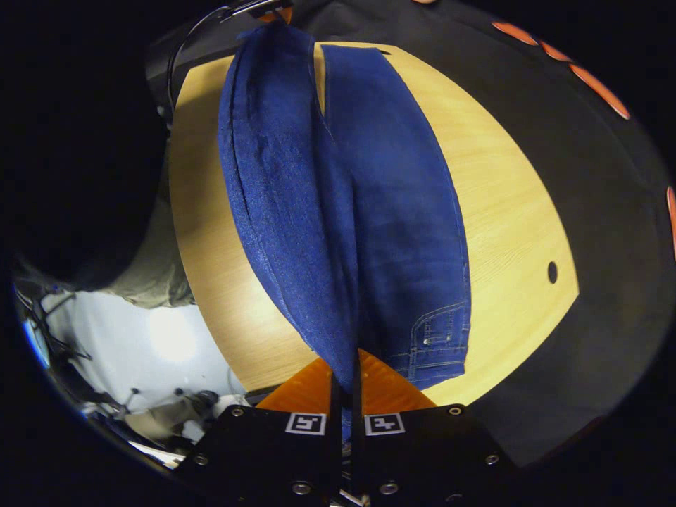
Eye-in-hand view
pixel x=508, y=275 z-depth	28.9 cm.
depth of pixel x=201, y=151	22.2 cm.
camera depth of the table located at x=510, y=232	30.4 cm.
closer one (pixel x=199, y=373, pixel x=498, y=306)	Pixel x=498, y=306.
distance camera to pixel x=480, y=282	27.4 cm.
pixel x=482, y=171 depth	31.4 cm.
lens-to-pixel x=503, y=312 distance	27.7 cm.
